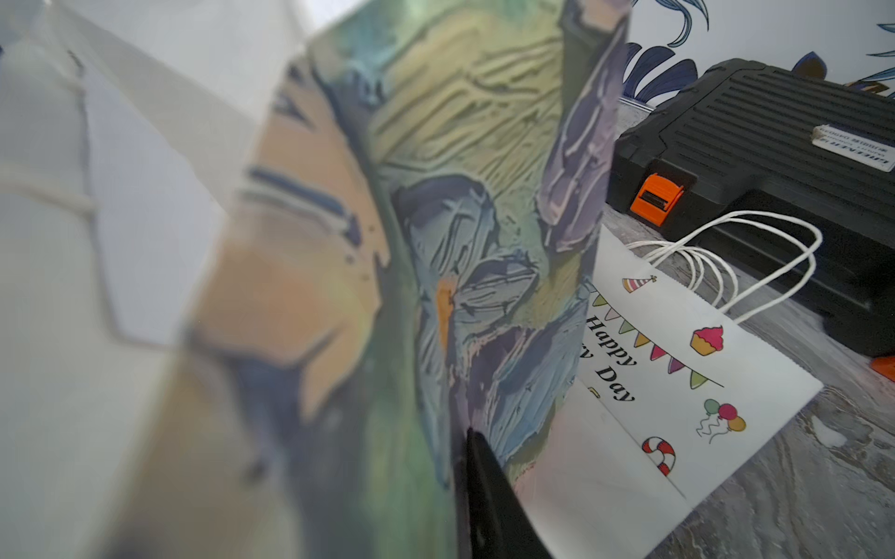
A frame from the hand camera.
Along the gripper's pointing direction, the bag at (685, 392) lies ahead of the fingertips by 12.2 centimetres.
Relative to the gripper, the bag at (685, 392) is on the right.
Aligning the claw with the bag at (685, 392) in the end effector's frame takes 19.8 centimetres to the right and 10.2 centimetres down.
